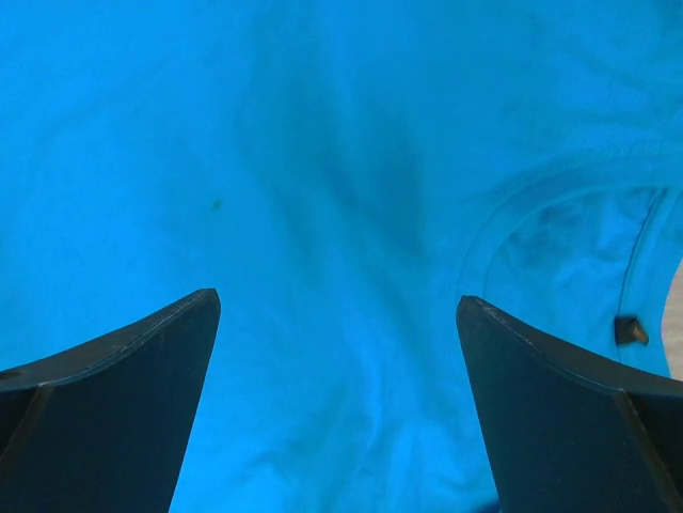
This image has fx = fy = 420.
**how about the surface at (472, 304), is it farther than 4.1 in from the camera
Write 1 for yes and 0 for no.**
1

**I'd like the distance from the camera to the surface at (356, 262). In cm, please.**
About 24.4 cm

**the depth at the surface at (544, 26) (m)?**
About 0.203 m

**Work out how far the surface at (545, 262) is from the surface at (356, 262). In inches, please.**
About 4.1 in

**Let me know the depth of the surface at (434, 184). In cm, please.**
About 22.8 cm

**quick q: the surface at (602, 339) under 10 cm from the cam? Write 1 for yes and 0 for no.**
0

